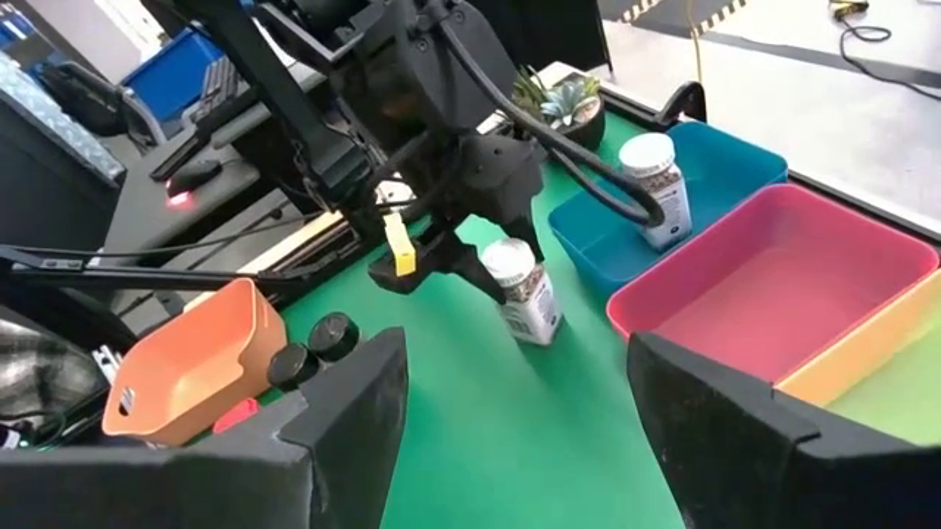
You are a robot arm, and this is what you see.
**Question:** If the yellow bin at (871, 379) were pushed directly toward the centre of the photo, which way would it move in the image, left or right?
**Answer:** left

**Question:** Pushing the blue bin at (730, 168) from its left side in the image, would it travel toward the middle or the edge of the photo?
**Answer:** the edge

